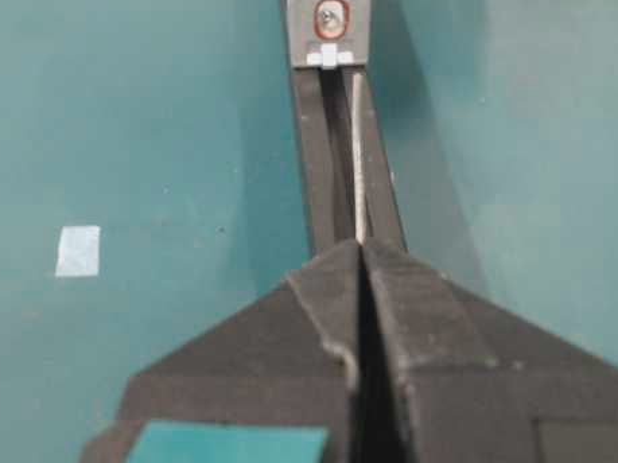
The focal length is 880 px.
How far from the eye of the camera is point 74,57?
290 mm

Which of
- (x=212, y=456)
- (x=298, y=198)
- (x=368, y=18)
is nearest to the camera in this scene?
(x=212, y=456)

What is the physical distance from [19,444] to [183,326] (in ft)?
0.152

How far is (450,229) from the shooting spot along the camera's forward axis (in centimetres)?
24.1

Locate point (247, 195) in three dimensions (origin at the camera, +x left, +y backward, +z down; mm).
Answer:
(17, -249, -10)

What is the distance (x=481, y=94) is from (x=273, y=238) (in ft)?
0.298

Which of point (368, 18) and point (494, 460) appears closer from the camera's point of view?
point (494, 460)

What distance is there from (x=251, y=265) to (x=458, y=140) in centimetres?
7.9

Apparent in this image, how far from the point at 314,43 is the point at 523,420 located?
0.159m

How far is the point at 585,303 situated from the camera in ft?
0.732

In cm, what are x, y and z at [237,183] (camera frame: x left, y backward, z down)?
(2.0, -25.2, -1.4)

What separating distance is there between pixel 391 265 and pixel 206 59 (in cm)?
17.9

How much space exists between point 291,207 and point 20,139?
0.085 m

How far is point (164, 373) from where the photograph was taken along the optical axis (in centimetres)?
8.4

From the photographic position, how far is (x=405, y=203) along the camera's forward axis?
0.247 meters

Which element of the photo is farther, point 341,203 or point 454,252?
point 454,252

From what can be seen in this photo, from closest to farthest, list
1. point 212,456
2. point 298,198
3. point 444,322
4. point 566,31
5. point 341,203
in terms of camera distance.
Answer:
point 212,456 < point 444,322 < point 341,203 < point 298,198 < point 566,31

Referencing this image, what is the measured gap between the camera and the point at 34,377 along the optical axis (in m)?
0.208

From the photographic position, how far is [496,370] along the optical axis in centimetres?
8.5

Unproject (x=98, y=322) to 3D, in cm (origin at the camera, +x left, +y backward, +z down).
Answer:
(5.2, -21.9, 2.3)

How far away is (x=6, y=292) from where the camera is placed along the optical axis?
8.85 inches

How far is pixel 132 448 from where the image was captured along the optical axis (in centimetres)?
7.3
